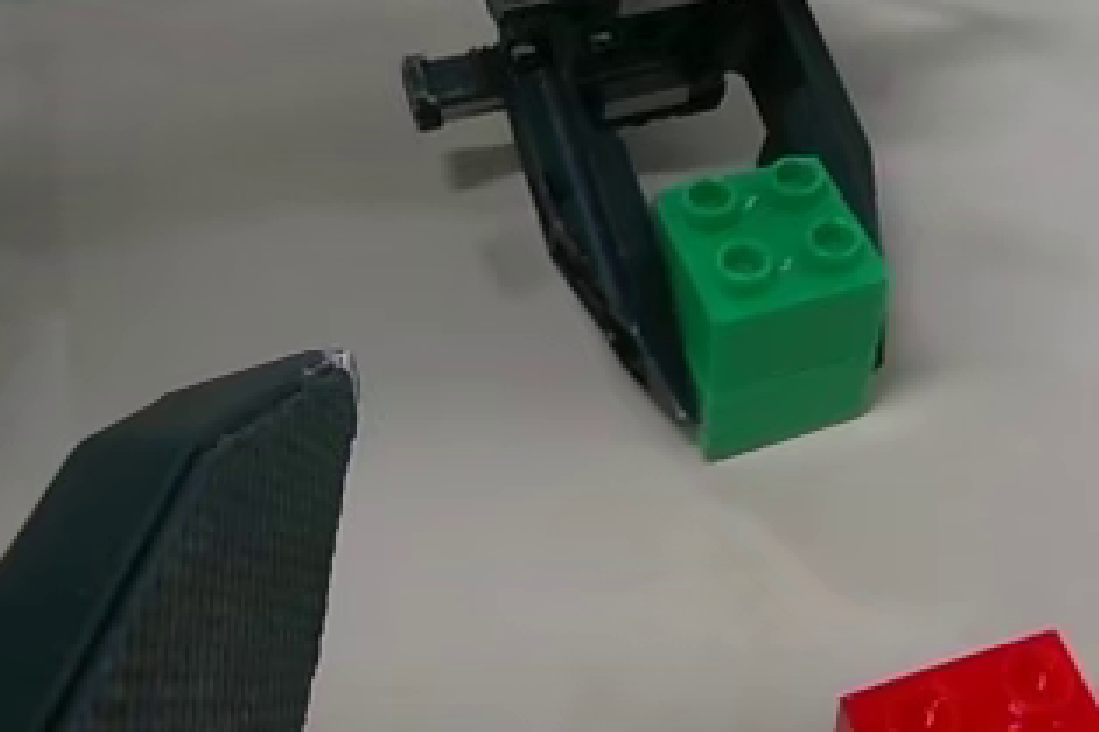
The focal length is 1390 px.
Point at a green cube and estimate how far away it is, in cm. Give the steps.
Location: (778, 278)
Endpoints: (755, 172), (810, 426)
Apparent span = sqrt((810 - 755)^2 + (426 - 172)^2) = 260 px
Physical span ≈ 4.3 cm
Depth = focal length * physical span / apparent span = 1390 * 4.3 / 260 = 23.0 cm
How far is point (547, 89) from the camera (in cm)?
24.2
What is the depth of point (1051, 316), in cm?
25.0
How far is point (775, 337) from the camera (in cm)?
21.2
